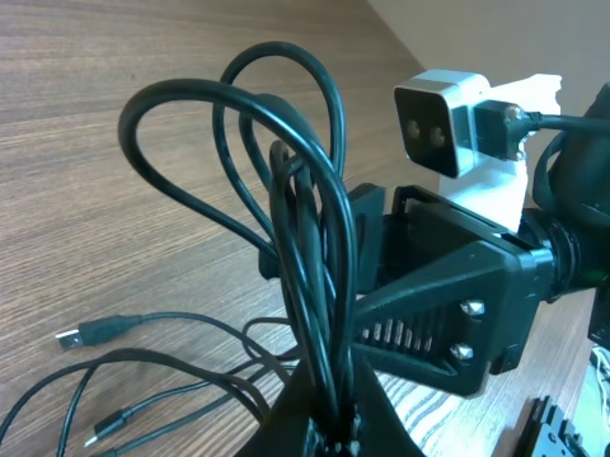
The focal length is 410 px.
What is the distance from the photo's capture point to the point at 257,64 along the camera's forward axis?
0.54m

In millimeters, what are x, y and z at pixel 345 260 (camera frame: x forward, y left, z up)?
(80, -8, -6)

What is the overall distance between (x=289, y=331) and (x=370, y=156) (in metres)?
0.29

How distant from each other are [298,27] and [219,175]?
1.146ft

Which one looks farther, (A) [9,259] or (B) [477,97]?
(A) [9,259]

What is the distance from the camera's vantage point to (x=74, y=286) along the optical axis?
11.69 inches

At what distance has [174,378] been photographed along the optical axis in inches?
11.63

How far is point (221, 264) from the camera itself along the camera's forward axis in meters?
0.36

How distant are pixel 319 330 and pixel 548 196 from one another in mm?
191

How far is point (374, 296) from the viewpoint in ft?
0.49

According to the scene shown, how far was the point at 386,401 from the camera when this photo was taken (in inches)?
2.73

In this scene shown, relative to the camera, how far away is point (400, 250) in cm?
21.3

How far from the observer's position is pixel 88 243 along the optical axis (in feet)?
1.04

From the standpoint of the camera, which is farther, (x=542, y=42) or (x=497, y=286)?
(x=542, y=42)

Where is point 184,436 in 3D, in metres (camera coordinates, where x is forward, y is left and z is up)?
(0.280, 0.079, -0.139)

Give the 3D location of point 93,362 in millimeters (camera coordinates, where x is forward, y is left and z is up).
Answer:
(278, 137, -87)

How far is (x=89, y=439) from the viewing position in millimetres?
256

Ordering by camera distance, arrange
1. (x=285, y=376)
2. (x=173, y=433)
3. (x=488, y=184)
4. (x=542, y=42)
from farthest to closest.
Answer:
(x=542, y=42) → (x=285, y=376) → (x=173, y=433) → (x=488, y=184)

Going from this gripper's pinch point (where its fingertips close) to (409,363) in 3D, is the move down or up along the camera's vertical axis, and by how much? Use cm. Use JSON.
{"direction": "down", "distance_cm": 2.0}

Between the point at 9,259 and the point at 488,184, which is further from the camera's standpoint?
the point at 9,259

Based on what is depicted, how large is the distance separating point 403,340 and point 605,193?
5.09 inches

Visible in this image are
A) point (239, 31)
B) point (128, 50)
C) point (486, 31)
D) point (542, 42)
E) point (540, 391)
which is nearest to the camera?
point (128, 50)

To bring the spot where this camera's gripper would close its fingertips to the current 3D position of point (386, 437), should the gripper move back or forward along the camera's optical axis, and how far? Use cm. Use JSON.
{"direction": "back", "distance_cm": 3.7}

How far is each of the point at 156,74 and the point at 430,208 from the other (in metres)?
0.36

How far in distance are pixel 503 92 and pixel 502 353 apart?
114 millimetres

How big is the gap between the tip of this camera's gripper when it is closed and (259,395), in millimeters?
244

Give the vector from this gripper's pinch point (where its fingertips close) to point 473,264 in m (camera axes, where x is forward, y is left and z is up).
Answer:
(0.057, -0.057, 0.020)
